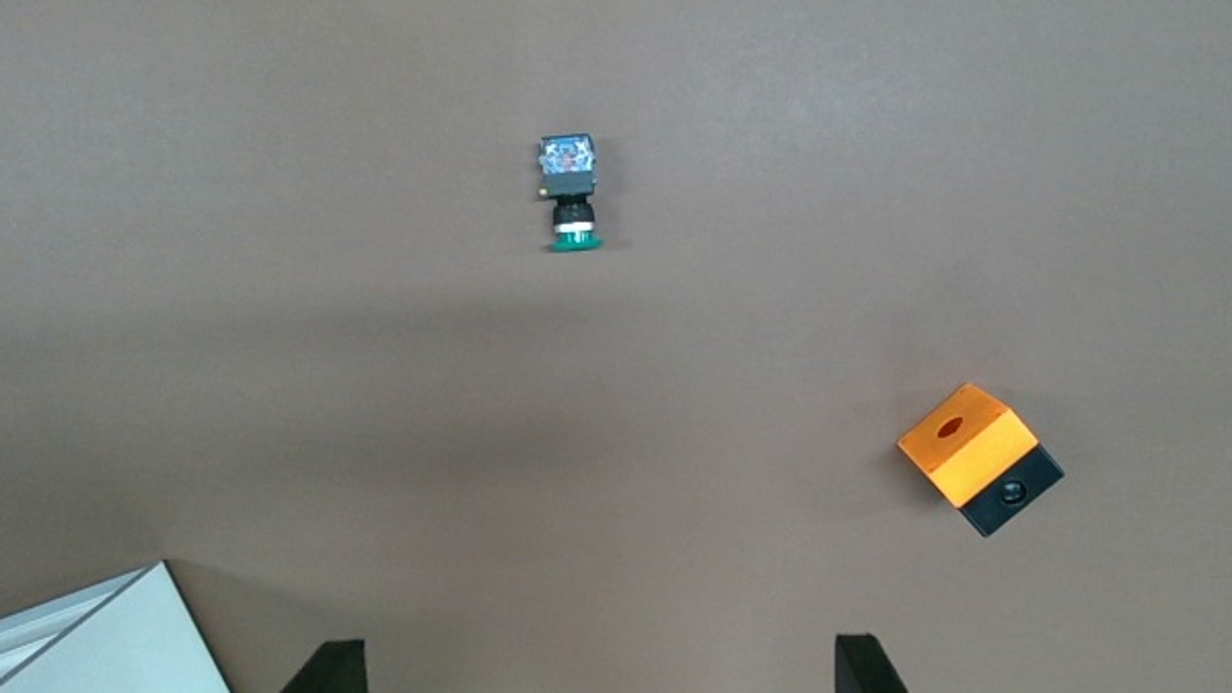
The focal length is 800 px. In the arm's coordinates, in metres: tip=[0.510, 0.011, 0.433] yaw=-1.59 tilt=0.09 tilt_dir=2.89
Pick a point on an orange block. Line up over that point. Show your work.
Orange block: at (971, 439)
Where the gripper would land: (646, 322)
Error right in the image ≈ 0.221 m
Error up in the image ≈ -0.072 m
Image right, in the arm's axes = (cos(yaw), sin(yaw)) = (cos(-1.59), sin(-1.59)) = (-0.019, -1.000)
Image up, in the arm's axes = (-sin(yaw), cos(yaw)) = (1.000, -0.019)
Move = error right × image right + error up × image up = 0.221 × (-0.019, -1.000) + (-0.072) × (1.000, -0.019) = (-0.076, -0.220) m
Goal = tip + move = (0.510, 0.011) + (-0.076, -0.220) = (0.434, -0.209) m
Distance to move = √((-0.076)² + (-0.220)²) = 0.233 m
Already lined up (within 0.02 m)? 0.233 ≥ 0.02, so no
